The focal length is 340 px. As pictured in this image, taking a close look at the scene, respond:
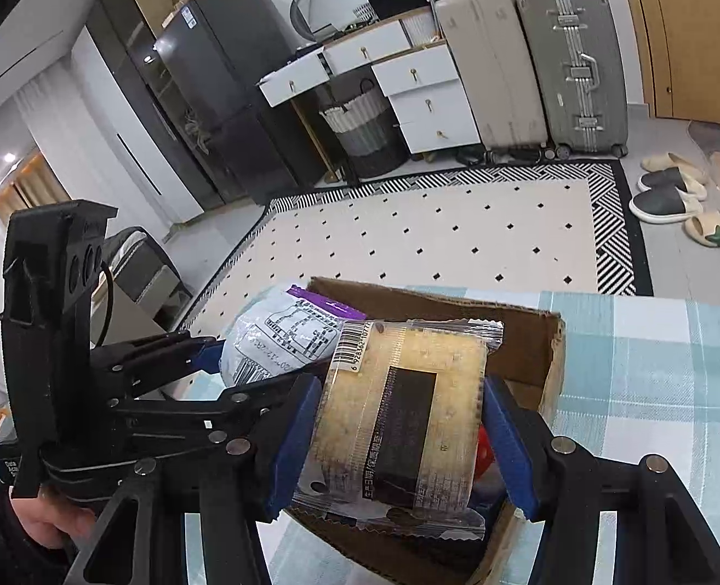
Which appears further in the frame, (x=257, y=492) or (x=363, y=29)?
(x=363, y=29)

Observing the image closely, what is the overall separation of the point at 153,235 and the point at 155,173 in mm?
809

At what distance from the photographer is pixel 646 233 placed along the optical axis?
82.3cm

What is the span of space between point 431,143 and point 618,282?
3.956ft

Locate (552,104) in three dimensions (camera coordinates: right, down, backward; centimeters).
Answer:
(80.5, -82.8, -111.6)

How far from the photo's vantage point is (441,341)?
0.394 ft

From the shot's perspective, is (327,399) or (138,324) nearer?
(327,399)

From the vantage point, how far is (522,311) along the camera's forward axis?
0.181m

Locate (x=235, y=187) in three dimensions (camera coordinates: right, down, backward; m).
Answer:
(-1.083, -0.894, -2.665)

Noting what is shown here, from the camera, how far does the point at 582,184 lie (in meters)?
1.110

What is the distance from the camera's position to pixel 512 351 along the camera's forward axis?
21.5cm

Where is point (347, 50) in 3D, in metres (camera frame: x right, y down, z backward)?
(-0.102, -1.202, -1.359)

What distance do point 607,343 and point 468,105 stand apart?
1.484 metres

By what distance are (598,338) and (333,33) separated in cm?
206.3

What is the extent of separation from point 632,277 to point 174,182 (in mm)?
3664

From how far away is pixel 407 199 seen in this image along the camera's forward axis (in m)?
1.598

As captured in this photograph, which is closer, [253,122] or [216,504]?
[216,504]

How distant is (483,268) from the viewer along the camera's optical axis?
1.094 meters

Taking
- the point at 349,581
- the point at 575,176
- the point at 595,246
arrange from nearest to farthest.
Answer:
the point at 349,581 < the point at 595,246 < the point at 575,176

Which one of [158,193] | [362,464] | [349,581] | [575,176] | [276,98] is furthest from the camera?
[158,193]

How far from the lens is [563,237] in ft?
3.294

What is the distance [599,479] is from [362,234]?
155.3 cm

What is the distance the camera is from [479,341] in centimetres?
11.8
